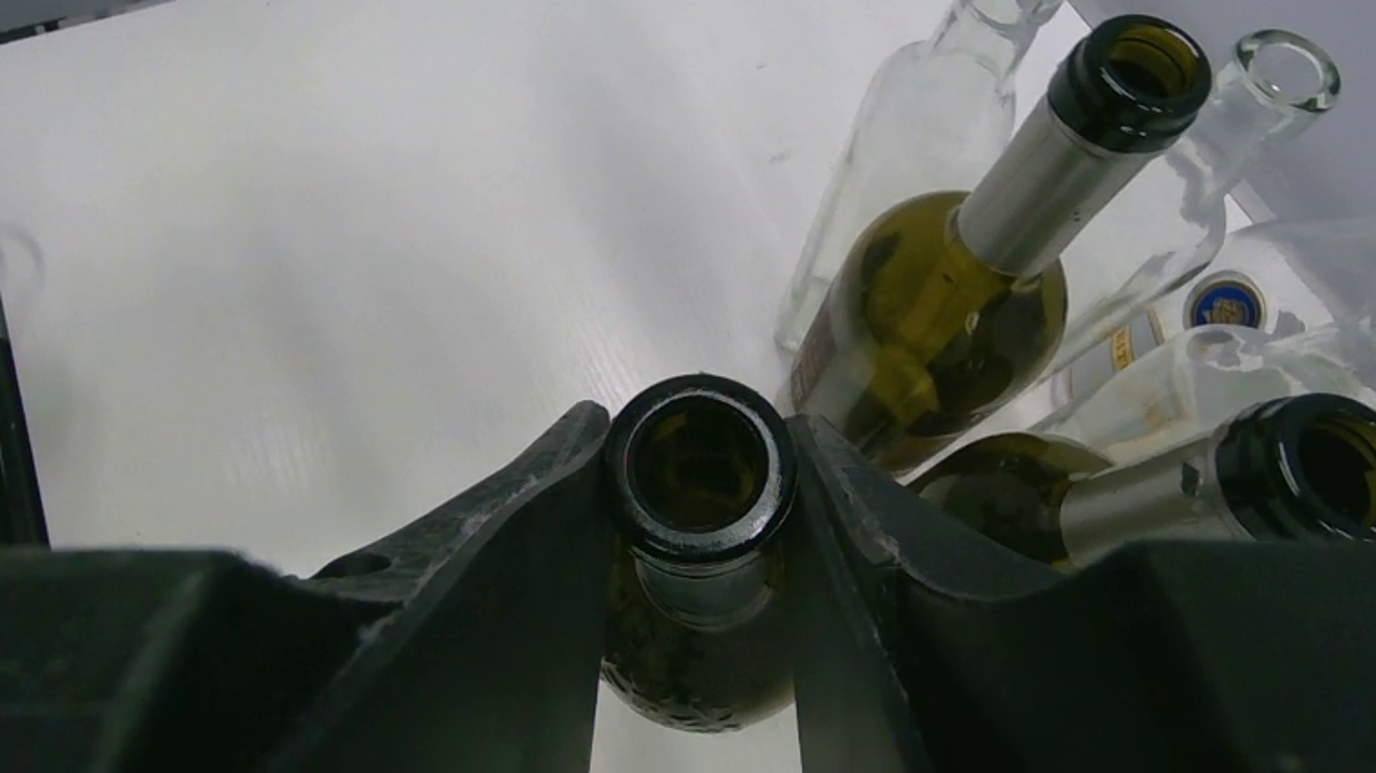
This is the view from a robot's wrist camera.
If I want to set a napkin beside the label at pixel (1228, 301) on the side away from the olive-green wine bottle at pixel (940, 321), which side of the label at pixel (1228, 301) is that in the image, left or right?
right
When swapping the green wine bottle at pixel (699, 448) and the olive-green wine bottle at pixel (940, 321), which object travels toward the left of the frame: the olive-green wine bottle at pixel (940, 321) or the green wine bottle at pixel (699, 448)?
the olive-green wine bottle
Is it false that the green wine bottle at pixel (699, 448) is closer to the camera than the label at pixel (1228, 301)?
no
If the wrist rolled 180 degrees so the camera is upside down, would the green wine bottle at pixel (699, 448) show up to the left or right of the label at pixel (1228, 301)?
right
